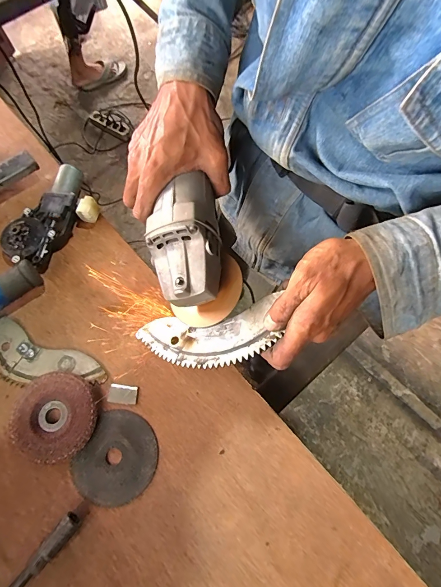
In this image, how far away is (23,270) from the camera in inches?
14.66

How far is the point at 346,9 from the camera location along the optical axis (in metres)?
0.173

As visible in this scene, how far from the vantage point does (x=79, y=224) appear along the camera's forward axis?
0.433 meters

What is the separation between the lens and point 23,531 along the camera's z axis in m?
0.312

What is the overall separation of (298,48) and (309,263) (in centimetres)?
14.8

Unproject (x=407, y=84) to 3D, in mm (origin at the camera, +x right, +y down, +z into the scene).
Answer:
(108, -120, 192)

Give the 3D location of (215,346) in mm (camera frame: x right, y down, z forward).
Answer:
(-5, 53, 327)

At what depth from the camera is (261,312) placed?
32.2 centimetres

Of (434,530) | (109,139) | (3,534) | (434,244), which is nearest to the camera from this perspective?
(434,244)

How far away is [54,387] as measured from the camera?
0.350 m

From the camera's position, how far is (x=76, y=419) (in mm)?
337

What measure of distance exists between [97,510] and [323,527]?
8.39 inches

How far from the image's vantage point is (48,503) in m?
0.320

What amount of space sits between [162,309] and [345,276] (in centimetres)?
19.7

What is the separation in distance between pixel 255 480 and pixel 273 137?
33.0cm

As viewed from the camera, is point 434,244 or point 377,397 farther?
point 377,397

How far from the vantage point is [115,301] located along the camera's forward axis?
1.284 ft

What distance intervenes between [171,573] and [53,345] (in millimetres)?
254

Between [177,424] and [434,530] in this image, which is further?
[434,530]

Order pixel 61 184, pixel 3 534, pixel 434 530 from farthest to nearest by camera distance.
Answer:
pixel 434 530
pixel 61 184
pixel 3 534

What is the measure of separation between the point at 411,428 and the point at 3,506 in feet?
4.302

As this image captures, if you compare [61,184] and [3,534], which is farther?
[61,184]

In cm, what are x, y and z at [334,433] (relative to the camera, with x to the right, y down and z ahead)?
(41.7, 51.6, 121.9)
